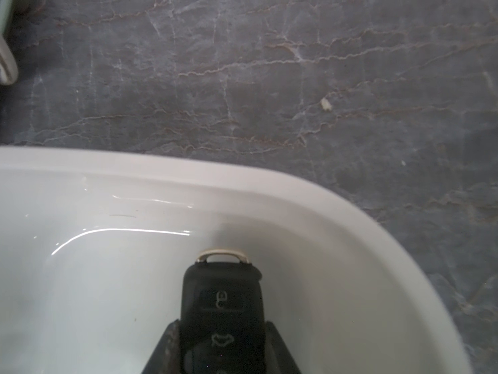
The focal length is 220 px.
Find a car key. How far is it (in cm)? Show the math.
Location: (221, 314)
Endpoints: (180, 325), (264, 325)
Span in the image = 264 - 180 = 84 px
Real span ≈ 3.2 cm
Distance = focal length · real span / span in the image = 220 · 3.2 / 84 = 8.4 cm
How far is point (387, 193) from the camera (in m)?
0.12
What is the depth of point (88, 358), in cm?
10.6
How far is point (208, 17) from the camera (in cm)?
13.6
